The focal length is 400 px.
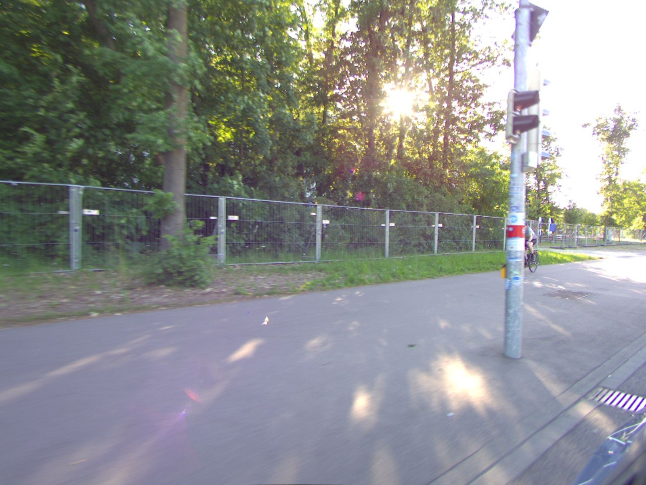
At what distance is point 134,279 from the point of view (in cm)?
757

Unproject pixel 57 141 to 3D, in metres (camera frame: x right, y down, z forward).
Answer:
(-6.46, -2.36, 9.36)

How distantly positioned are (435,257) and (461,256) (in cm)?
155

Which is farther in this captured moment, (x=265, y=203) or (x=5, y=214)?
(x=265, y=203)

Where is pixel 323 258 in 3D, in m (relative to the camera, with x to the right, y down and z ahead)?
(-0.01, 0.50, 13.05)

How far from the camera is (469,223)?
24253 mm

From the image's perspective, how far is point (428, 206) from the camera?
19.1 m

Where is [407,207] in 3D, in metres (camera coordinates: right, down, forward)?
(4.01, -1.60, 19.41)

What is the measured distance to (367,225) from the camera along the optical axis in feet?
55.0

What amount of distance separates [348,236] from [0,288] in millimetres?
10473

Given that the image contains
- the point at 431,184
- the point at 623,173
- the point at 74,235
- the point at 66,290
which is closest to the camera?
the point at 66,290

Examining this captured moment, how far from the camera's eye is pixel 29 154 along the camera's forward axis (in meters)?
8.66

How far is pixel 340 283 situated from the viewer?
9166 millimetres

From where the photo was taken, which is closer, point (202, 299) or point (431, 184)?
point (202, 299)

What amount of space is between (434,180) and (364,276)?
13.2 meters

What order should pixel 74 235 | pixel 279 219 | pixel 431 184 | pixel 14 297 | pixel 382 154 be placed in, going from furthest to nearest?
pixel 431 184 > pixel 382 154 > pixel 279 219 > pixel 74 235 > pixel 14 297

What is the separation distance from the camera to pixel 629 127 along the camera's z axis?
62410mm

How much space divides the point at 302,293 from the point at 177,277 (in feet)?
7.98

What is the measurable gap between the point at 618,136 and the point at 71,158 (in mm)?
71447

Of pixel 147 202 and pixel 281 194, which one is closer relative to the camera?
pixel 147 202

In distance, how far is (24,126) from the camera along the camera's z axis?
9.41 m

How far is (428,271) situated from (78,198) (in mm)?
9420

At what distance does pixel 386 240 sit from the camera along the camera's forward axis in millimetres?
15459
